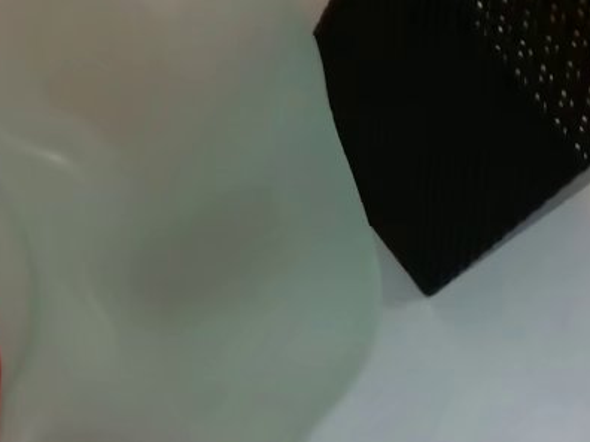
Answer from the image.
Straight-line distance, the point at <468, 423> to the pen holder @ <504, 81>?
9.8 cm.

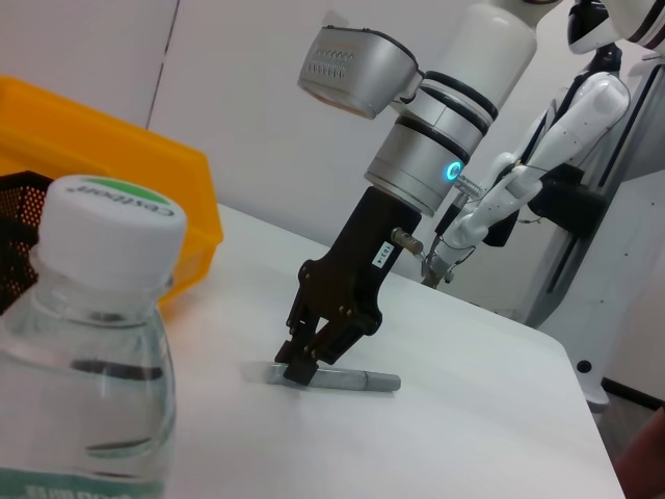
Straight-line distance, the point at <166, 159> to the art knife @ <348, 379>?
22.5 cm.

